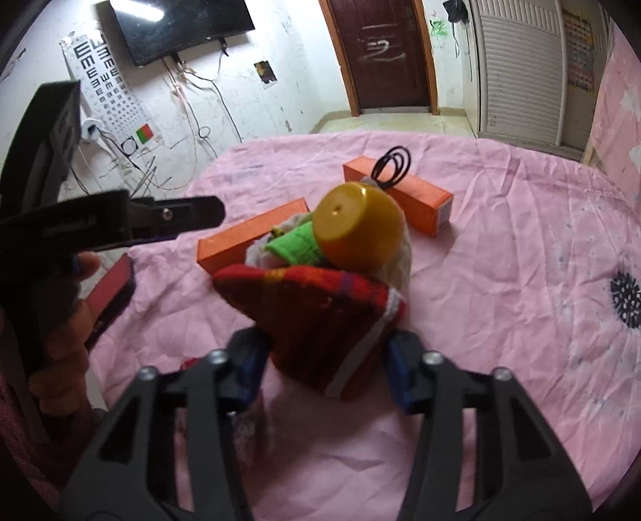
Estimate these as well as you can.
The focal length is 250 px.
**Question:** What's the camera's distance to the point at (355, 164)? Measure in centimeters.
**Answer:** approx. 19.2 centimeters

**Question:** How much farther off is the point at (397, 92) than the point at (376, 392)? Measure in centimeters.
**Answer:** approx. 192.1 centimeters

**Question:** Between the point at (416, 221) and the point at (345, 190), what's closest to the camera?
**Answer:** the point at (345, 190)

**Question:** Determine whether the point at (346, 128) or the point at (379, 253) is closer to the camera.
**Answer:** the point at (379, 253)

**Question:** How distant is the point at (355, 164) from the point at (397, 92)? Measure in centimeters.
**Answer:** approx. 249.3 centimeters

